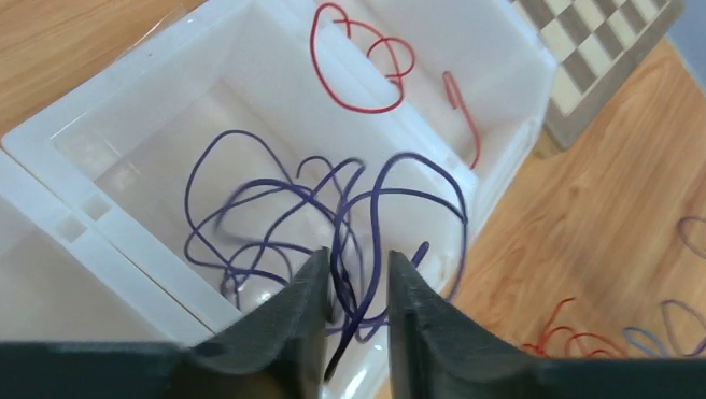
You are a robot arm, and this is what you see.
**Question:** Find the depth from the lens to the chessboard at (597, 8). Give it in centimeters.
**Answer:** 40.6 centimeters from the camera.

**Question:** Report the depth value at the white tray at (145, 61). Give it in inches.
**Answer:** The camera is 6.8 inches from the white tray at (145, 61).

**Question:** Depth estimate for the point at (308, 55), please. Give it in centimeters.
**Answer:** Roughly 20.4 centimeters from the viewpoint.

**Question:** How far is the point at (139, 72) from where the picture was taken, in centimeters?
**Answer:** Somewhere near 17.2 centimeters.

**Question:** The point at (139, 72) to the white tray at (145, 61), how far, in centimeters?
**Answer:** It's about 0.5 centimeters.

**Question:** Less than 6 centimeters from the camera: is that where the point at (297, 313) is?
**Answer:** no

